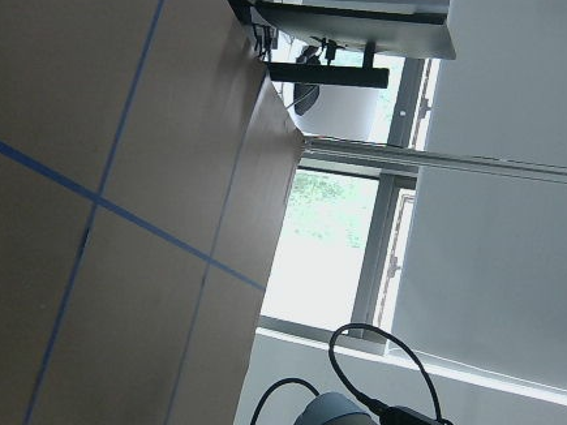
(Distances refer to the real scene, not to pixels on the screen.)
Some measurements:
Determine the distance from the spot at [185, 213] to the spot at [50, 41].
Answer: Straight line: 413 mm.
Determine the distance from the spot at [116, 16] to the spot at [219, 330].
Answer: Straight line: 695 mm.
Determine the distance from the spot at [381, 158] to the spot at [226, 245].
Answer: Straight line: 503 mm.
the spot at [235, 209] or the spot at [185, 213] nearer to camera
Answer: The nearer one is the spot at [185, 213].
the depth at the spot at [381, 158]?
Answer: It's 1473 mm away.
